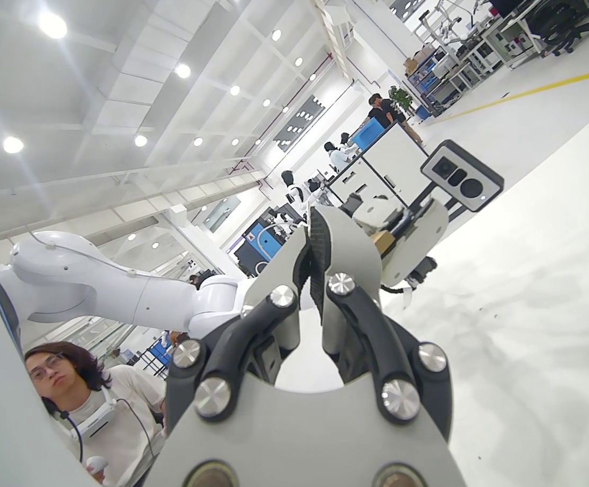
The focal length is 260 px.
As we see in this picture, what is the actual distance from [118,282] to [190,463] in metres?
0.493

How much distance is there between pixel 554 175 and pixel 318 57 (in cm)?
664.9

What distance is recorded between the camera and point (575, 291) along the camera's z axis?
8.62 inches

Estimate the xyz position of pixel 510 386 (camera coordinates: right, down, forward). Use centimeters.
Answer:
(18.8, 12.4, 21.3)

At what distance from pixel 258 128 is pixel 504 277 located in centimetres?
647.1

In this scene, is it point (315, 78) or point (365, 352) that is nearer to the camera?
point (365, 352)

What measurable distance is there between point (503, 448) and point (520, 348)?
0.091 m

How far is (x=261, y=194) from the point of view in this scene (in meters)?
5.668

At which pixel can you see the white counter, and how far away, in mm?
[514, 329], 247 mm

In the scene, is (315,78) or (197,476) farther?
(315,78)

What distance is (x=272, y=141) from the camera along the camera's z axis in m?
5.983

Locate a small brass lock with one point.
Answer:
(380, 243)

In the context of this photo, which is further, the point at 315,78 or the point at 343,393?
the point at 315,78

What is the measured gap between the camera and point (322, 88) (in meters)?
5.601

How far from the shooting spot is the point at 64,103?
275.1cm

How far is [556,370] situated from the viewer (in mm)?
190

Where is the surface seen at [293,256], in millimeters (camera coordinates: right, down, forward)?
(0, 5, 111)

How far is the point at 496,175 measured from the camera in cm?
20.0

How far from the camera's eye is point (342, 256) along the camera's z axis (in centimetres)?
9.8
